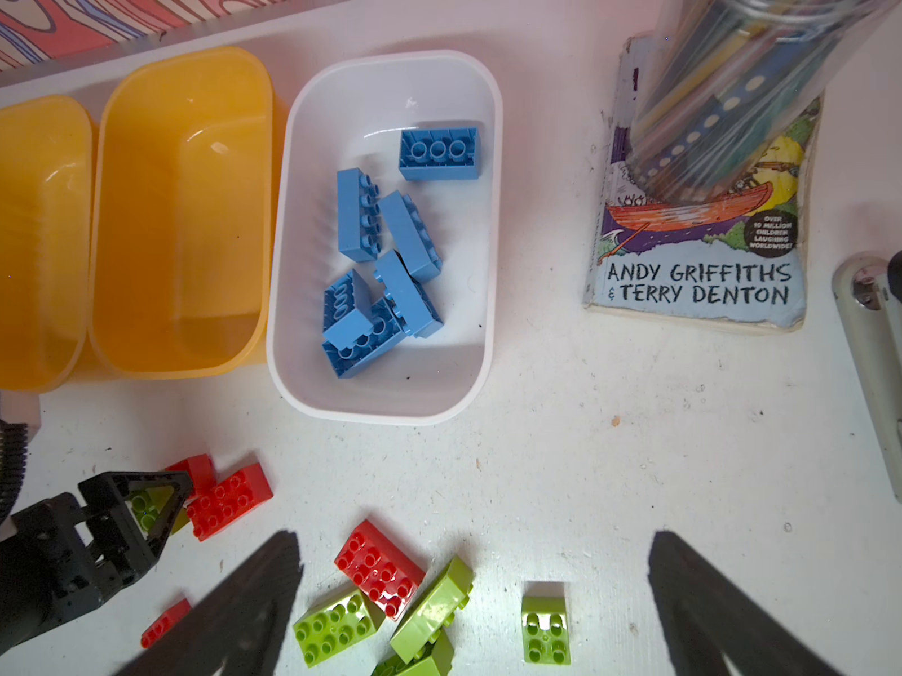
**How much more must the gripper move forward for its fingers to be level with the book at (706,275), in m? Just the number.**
0.186

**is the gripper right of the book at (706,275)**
no

